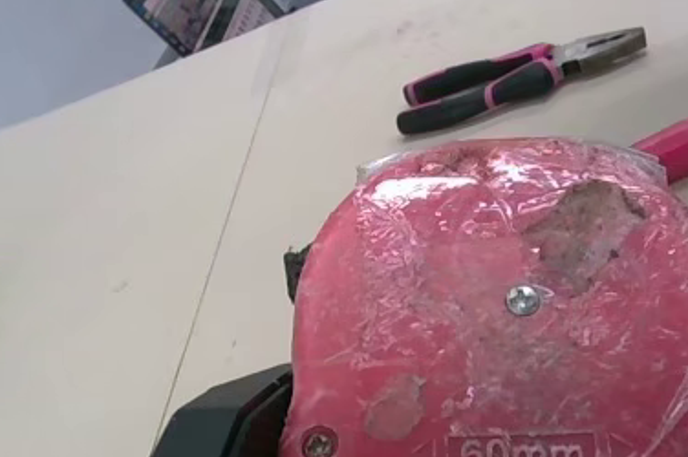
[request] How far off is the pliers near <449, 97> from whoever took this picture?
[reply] Approximately 43.4cm.
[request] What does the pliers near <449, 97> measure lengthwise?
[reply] I'd guess 15.1cm.
